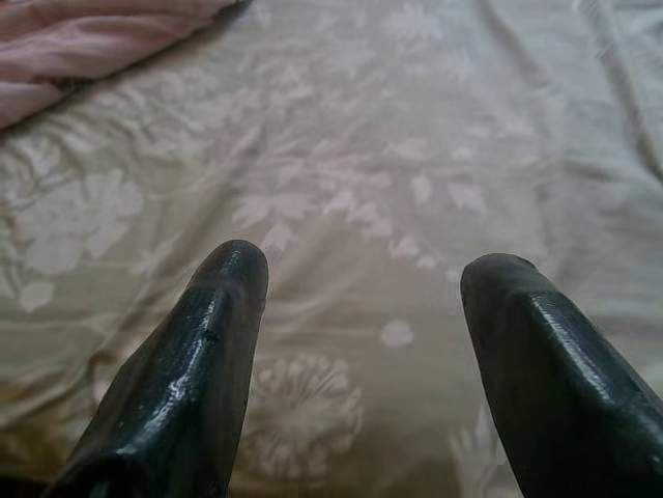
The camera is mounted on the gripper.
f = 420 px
> How far is point (540, 66) from where the picture was taken? A rough figure will do.
19 inches
> how far away is point (350, 298) from the camera in this shot
A rough figure will do.
13 inches
> what is the distance from camera to point (96, 57) minus the distance to point (374, 360)
A rough figure will do.
7 inches
> Point (404, 133): more than 40 inches from the lens or not?
no
> In three-dimensional space, how far apart are point (540, 66) and point (350, 298)? A rough figure will do.
15 inches
> Less than 10 inches between the lens and point (640, 35)?
no
